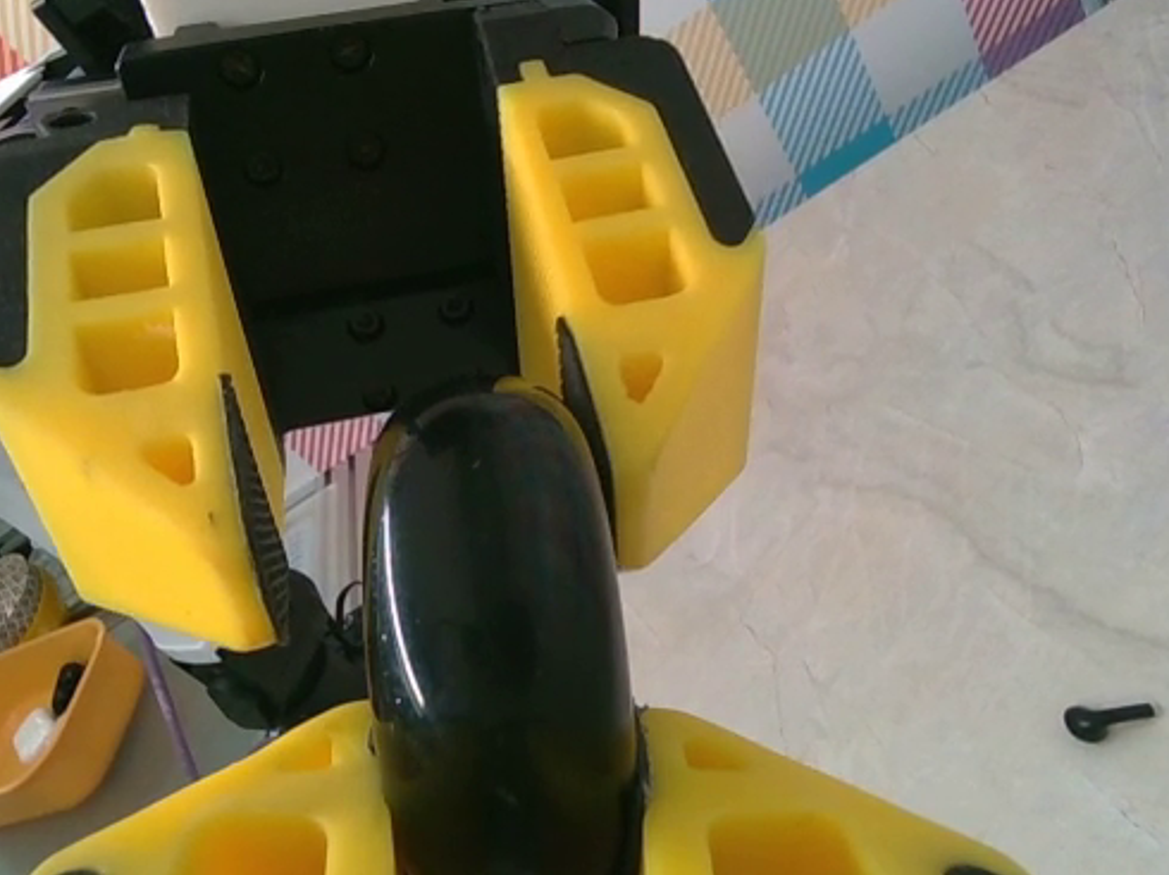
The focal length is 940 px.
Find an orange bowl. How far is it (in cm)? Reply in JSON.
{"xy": [15, 723], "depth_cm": 90.0}
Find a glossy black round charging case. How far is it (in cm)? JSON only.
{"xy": [492, 675], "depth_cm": 6.5}
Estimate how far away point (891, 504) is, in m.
0.523
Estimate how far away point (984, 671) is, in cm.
43.3
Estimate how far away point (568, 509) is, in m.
0.071
